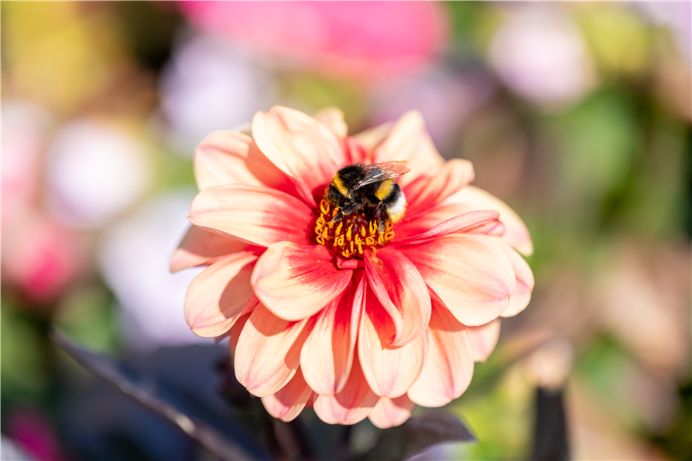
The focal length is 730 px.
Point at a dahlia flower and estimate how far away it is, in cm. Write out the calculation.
Position in the image: (347, 270)
Opposite edges: (193, 202), (496, 332)
Span in the image = sqrt((496 - 193)**2 + (332 - 202)**2) = 330 px
Real span ~ 7.2 cm
Distance = focal length * real span / span in the image = 730 * 7.2 / 330 = 15.9 cm
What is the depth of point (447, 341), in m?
0.161
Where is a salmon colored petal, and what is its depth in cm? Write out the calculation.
Position in the image: (252, 213)
Opposite edges: (190, 206), (311, 223)
Span in the image = sqrt((311 - 190)**2 + (223 - 206)**2) = 122 px
Real span ~ 2.7 cm
Distance = focal length * real span / span in the image = 730 * 2.7 / 122 = 16.2 cm
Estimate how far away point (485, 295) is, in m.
0.153
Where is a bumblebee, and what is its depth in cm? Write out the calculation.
Position in the image: (369, 191)
Opposite edges: (327, 191), (402, 192)
Span in the image = sqrt((402 - 327)**2 + (192 - 191)**2) = 75 px
Real span ~ 1.8 cm
Distance = focal length * real span / span in the image = 730 * 1.8 / 75 = 17.5 cm
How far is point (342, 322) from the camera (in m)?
0.156
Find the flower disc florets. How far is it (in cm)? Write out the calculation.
Position in the image: (350, 231)
Opposite edges: (315, 224), (390, 240)
Span in the image = sqrt((390 - 315)**2 + (240 - 224)**2) = 77 px
Real span ~ 1.8 cm
Distance = focal length * real span / span in the image = 730 * 1.8 / 77 = 17.1 cm
